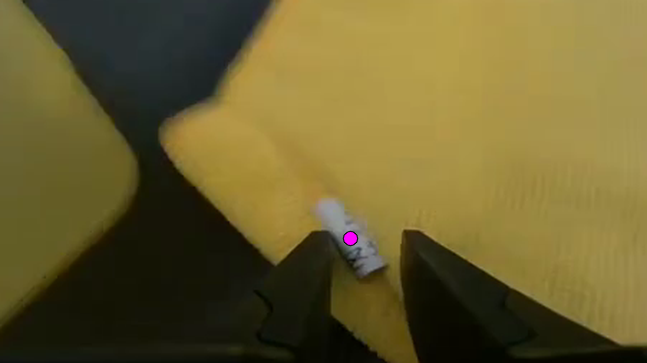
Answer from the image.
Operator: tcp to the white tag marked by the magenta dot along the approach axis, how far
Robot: roughly 9 millimetres
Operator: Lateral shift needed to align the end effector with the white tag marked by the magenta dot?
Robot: 4 millimetres left
